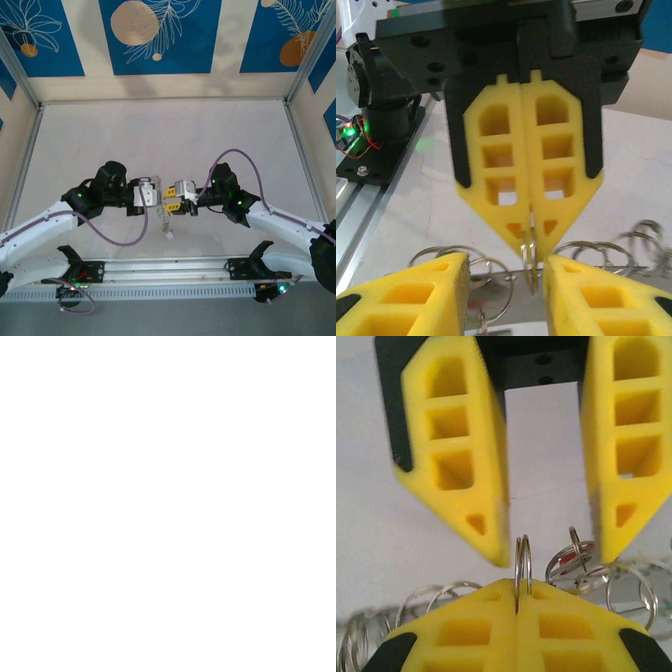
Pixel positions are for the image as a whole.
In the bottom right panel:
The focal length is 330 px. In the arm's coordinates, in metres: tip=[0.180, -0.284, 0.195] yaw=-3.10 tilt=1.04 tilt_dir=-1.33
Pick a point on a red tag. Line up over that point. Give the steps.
Red tag: pixel (564, 561)
Going straight down, the gripper lands at: (598, 644)
Gap right in the picture: about -0.019 m
Gap up in the picture: about 0.063 m
Picture right, in the arm's axes = (cos(yaw), sin(yaw)) = (cos(-3.10), sin(-3.10)) = (-0.999, -0.042)
Picture up, in the arm's axes = (-sin(yaw), cos(yaw)) = (0.042, -0.999)
Move = gap right * picture right + gap up * picture up = -0.019 * (-0.999, -0.042) + 0.063 * (0.042, -0.999) = (0.022, -0.062) m
Target = tip + move = (0.180, -0.284) + (0.022, -0.062) = (0.202, -0.346) m
Length of the move = sqrt(0.022^2 + (-0.062)^2) = 0.066 m
Lined up already (within 0.02 m)? 0.066 >= 0.02, so no
